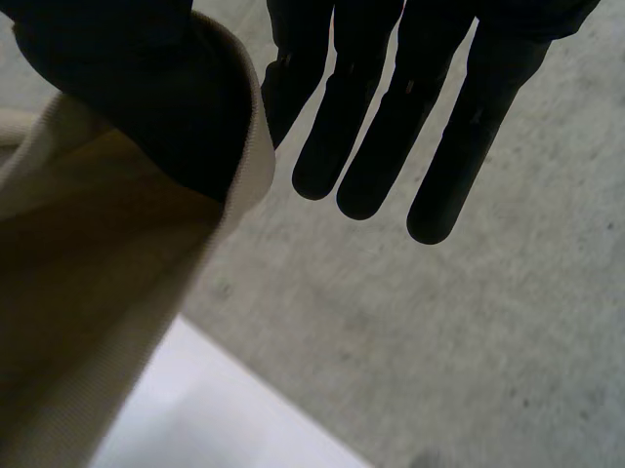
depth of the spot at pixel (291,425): 20.0 in
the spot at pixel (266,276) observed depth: 22.1 in
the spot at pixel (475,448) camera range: 20.8 in
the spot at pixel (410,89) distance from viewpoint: 4.8 in
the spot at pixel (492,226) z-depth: 20.3 in
